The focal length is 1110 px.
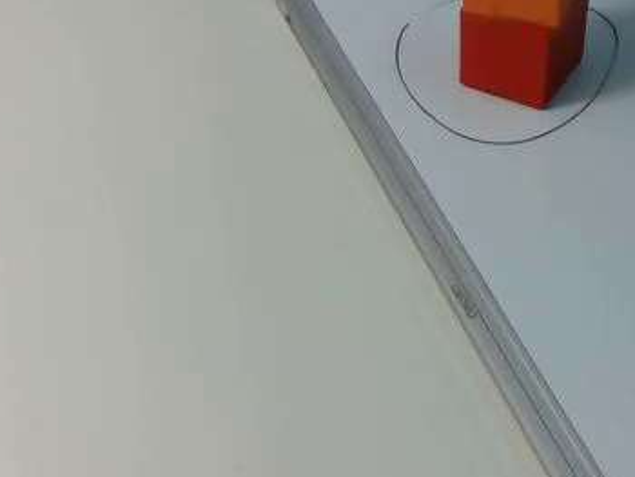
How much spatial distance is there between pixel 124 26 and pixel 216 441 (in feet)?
1.021

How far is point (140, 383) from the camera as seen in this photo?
484 mm

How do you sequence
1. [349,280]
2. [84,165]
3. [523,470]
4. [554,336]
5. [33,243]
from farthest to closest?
[84,165] → [33,243] → [349,280] → [554,336] → [523,470]

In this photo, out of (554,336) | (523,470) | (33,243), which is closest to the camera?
(523,470)

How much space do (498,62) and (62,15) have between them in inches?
10.78

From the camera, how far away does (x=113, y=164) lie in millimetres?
589

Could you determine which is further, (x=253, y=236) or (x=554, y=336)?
(x=253, y=236)

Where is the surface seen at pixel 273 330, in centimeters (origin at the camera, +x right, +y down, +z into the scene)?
(-2.0, 4.2, 50.0)

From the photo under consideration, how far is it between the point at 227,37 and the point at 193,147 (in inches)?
3.87

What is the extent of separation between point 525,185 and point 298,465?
0.189 metres

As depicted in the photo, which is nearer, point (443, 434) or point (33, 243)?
point (443, 434)

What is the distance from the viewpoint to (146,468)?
45.3 centimetres

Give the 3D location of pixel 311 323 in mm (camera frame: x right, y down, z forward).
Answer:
(-3, 39, 501)

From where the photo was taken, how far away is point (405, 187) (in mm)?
555

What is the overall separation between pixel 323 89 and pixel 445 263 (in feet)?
0.493

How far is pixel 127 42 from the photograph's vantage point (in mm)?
665

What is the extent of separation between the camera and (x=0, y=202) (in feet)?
1.887

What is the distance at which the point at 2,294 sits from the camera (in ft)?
1.734

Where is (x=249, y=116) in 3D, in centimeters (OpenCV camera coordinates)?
(-3.7, -6.6, 60.9)

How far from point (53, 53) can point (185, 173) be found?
14.0cm

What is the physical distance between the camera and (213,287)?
522 millimetres

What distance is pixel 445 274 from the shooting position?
20.19 inches
